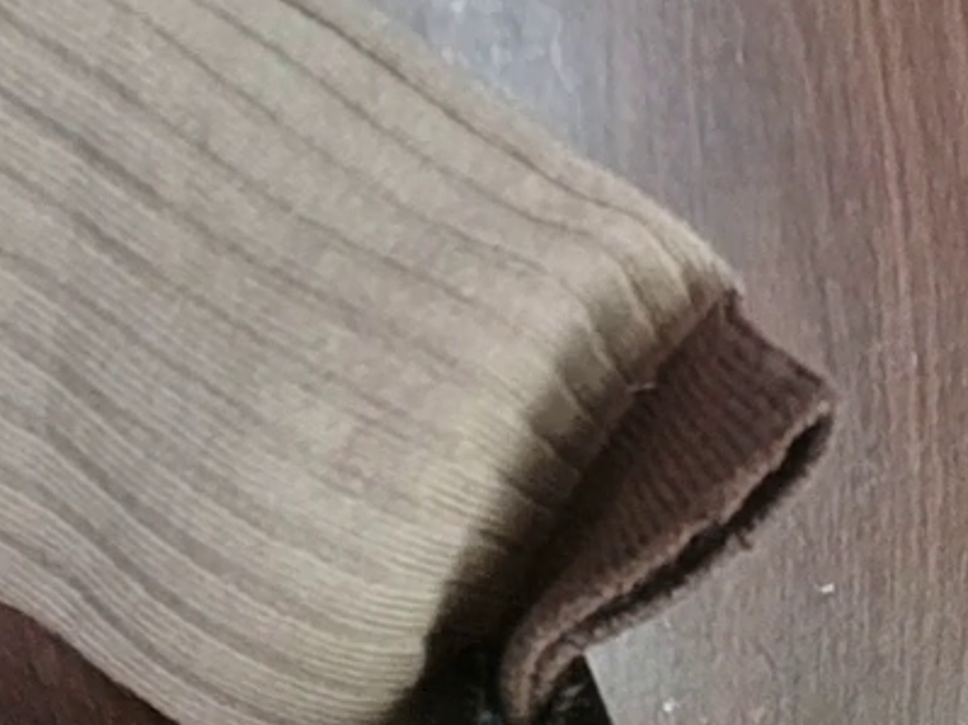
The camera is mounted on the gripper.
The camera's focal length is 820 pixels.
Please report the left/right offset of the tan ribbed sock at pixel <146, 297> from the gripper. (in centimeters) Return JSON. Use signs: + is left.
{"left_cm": 3.7}

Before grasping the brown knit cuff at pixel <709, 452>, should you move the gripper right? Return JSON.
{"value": true}

